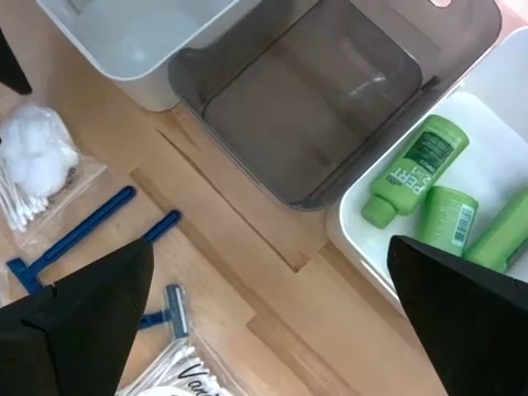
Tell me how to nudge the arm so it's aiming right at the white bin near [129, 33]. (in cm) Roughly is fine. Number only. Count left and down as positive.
11, -8
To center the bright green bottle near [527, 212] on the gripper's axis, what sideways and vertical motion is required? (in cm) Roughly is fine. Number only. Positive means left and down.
-19, 5
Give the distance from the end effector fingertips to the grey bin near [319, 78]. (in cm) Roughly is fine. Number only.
24
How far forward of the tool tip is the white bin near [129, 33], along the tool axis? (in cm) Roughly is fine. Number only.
25
